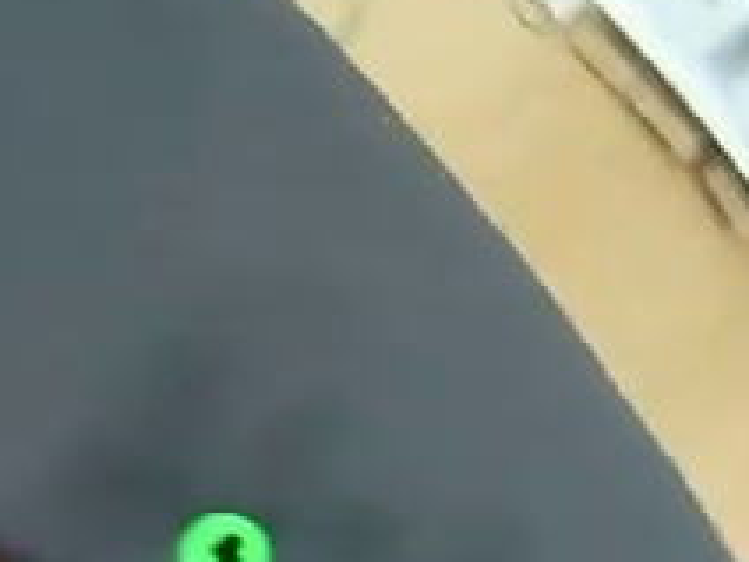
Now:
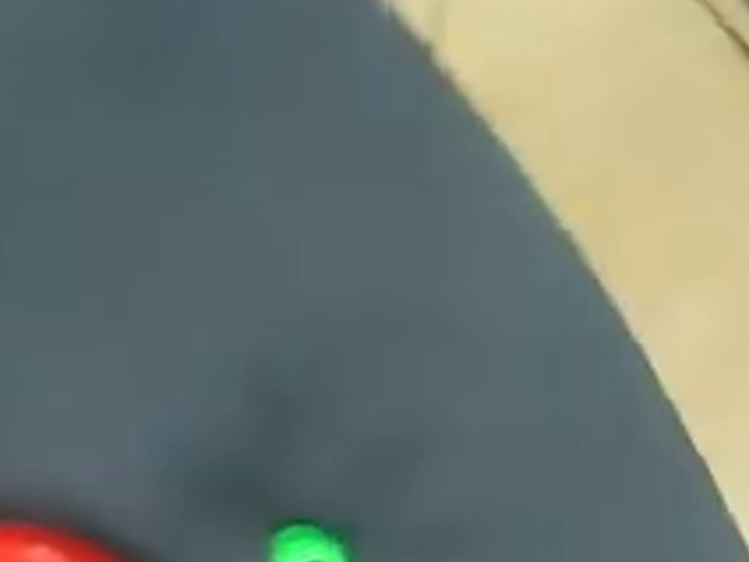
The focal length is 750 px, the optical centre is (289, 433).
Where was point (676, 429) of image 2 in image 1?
[617, 399]
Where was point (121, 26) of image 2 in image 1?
[17, 24]
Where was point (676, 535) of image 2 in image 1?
[633, 512]
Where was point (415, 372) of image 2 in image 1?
[331, 349]
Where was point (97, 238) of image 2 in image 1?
out of view
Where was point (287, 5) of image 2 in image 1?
[183, 2]
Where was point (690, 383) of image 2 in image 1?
hidden
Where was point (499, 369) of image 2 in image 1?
[422, 342]
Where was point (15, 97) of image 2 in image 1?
out of view
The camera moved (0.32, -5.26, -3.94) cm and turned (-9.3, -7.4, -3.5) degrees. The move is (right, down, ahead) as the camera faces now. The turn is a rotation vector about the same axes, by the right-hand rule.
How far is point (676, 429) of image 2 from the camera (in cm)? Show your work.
Same point in image 1: (617, 399)
Lens distortion: too large to triangulate
Depth by eye ~ 33.2 cm
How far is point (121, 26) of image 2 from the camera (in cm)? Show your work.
Same point in image 1: (17, 24)
Lens distortion: too large to triangulate
Depth by eye ~ 32.5 cm
